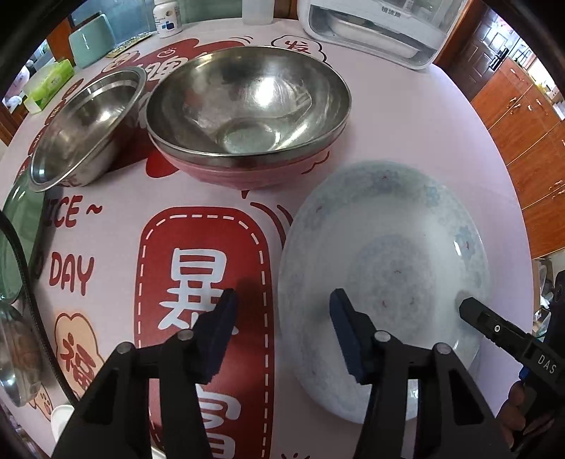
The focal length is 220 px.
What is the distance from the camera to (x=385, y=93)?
20.9 centimetres

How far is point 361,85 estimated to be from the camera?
20.7 centimetres

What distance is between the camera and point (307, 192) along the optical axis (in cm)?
15.4

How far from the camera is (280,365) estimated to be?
0.393ft

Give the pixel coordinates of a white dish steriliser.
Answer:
(375,24)

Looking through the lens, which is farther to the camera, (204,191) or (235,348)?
(204,191)

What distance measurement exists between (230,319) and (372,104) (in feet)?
0.826

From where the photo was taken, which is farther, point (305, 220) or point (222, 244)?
point (222, 244)

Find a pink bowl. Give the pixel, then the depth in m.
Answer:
[247,174], 0.093 m

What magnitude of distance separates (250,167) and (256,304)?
0.082 metres

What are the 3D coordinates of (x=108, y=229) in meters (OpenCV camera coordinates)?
(-0.136, -0.008, 0.131)

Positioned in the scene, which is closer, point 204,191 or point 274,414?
point 274,414

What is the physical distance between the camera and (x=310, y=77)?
4.43 inches

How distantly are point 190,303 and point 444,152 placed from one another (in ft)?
0.982

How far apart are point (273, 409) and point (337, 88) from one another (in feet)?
0.677

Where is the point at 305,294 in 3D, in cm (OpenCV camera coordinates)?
(1.4, 3.1, 12.0)

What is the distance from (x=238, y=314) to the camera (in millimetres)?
127

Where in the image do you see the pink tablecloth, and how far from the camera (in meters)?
[405,117], 0.199 meters

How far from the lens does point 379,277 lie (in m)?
0.134

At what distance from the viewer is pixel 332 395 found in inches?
3.67

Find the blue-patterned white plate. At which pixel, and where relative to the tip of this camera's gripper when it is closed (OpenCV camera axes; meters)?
(385, 282), offset (0.071, -0.006, 0.003)
